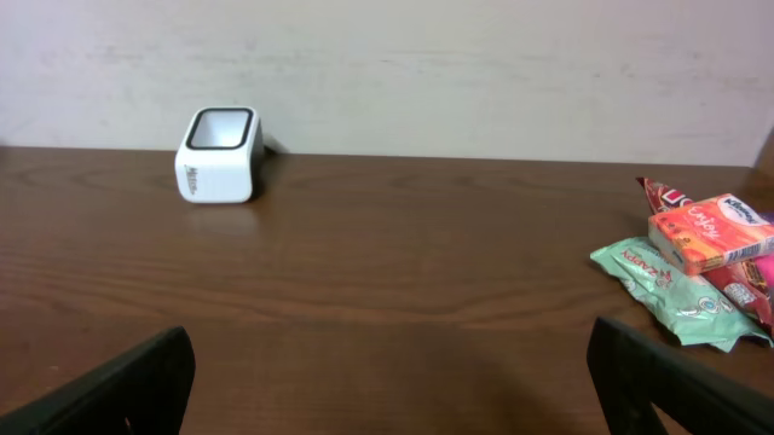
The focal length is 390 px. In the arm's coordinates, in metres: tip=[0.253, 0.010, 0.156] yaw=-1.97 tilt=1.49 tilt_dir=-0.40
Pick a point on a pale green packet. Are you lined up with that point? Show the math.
Pale green packet: at (664, 288)
Spot straight below the gripper: below the image
Gap right in the image ≈ 0.235 m
Gap up in the image ≈ 0.190 m
Image right, in the arm's axes = (cos(yaw), sin(yaw)) = (cos(-1.97), sin(-1.97)) = (-0.389, -0.921)
Image up, in the arm's axes = (-sin(yaw), cos(yaw)) = (0.921, -0.389)
Move = gap right * image right + gap up * image up = 0.235 * (-0.389, -0.921) + 0.190 * (0.921, -0.389) = (0.084, -0.290) m
Goal = tip + move = (0.253, 0.010) + (0.084, -0.290) = (0.337, -0.280) m
Distance to move = sqrt(0.084^2 + (-0.290)^2) = 0.302 m
Lined up (within 0.02 m)? 0.302 >= 0.02, so no
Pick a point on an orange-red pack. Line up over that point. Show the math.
Orange-red pack: at (709, 232)
Spot straight below the gripper: below the image
Gap right in the image ≈ 0.266 m
Gap up in the image ≈ 0.208 m
Image right, in the arm's axes = (cos(yaw), sin(yaw)) = (cos(-1.97), sin(-1.97)) = (-0.389, -0.921)
Image up, in the arm's axes = (-sin(yaw), cos(yaw)) = (0.921, -0.389)
Move = gap right * image right + gap up * image up = 0.266 * (-0.389, -0.921) + 0.208 * (0.921, -0.389) = (0.088, -0.326) m
Goal = tip + move = (0.253, 0.010) + (0.088, -0.326) = (0.341, -0.316) m
Distance to move = sqrt(0.088^2 + (-0.326)^2) = 0.338 m
Already lined up (within 0.02 m)? 0.338 >= 0.02, so no
